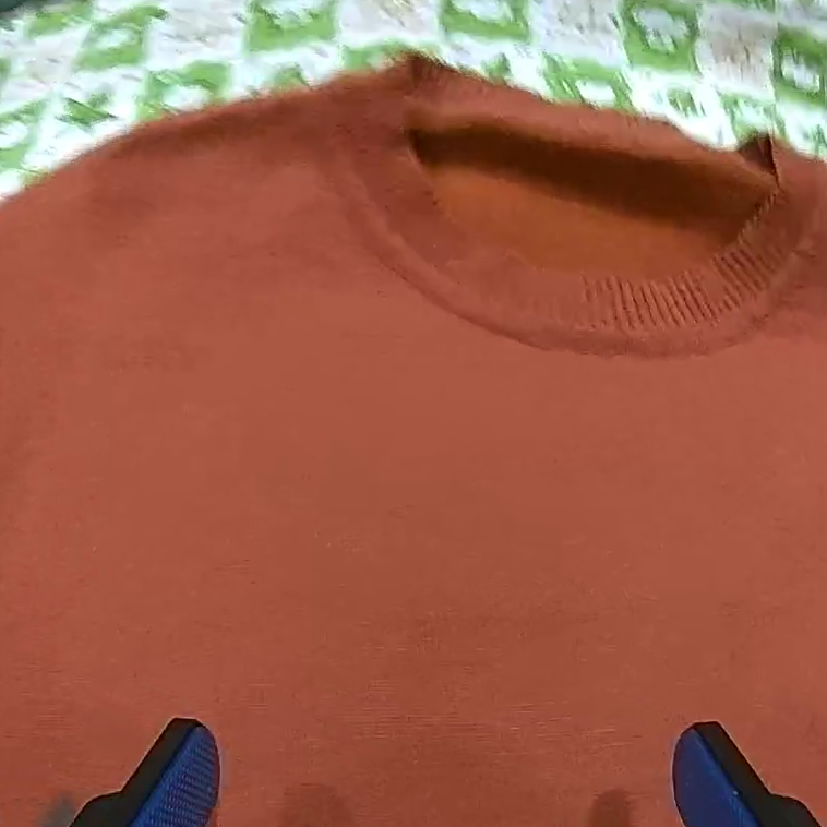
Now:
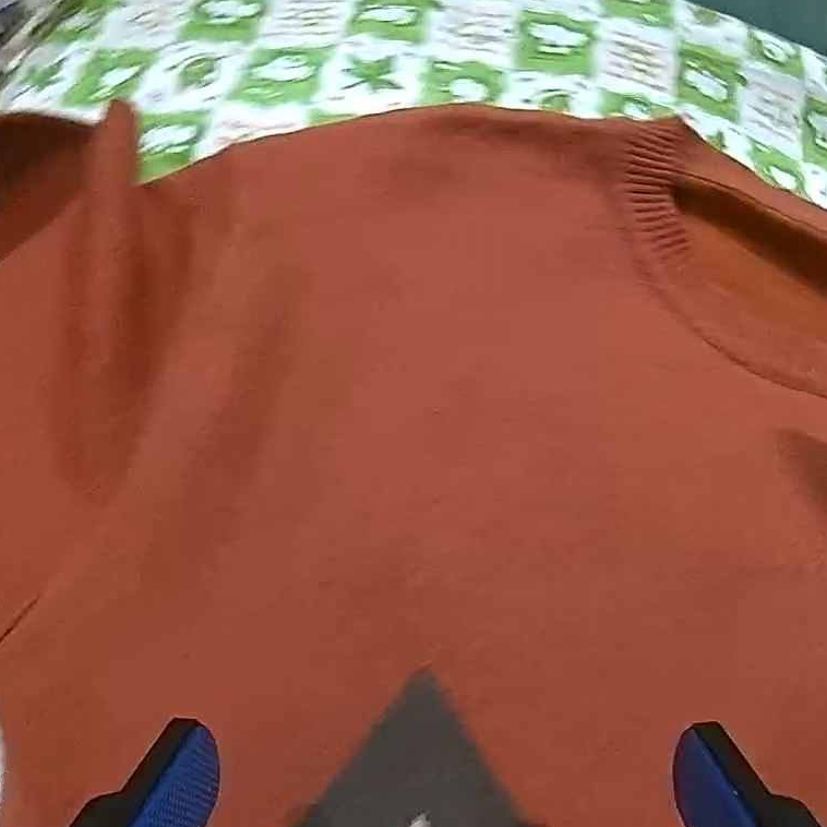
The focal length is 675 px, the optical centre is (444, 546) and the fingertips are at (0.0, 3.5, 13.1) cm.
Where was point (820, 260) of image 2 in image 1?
[635, 179]
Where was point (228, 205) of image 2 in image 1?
out of view
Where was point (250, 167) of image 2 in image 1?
out of view
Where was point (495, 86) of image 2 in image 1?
[216, 83]
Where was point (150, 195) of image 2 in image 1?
out of view
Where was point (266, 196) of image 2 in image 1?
out of view
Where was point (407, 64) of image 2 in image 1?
[124, 89]
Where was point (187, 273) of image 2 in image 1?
out of view
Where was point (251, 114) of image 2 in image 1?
out of view
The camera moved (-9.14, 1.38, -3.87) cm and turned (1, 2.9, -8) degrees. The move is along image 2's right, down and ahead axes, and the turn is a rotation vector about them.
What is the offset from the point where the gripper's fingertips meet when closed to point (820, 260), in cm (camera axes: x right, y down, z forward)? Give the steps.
In image 1: (635, 179)
Lens distortion: too large to triangulate
Depth ~ 23.5 cm
Right of the camera ~ 16.0 cm
Down from the camera ~ -12.2 cm
From the fingertips = (right, down, depth) - fingertips = (16.0, -12.2, 23.5) - (0.0, 3.5, 13.1) = (16.0, -15.7, 10.4) cm
Is that point where the fingertips would close? no
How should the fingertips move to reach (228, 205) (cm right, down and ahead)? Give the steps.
In image 1: out of view, so can't triangulate
Depth ~ 18.6 cm
Right of the camera ~ -6.8 cm
Down from the camera ~ -10.8 cm
From the fingertips = (right, down, depth) - fingertips = (-6.8, -10.8, 18.6) - (0.0, 3.5, 13.1) = (-6.8, -14.3, 5.5) cm
Is that point where the fingertips would close? no
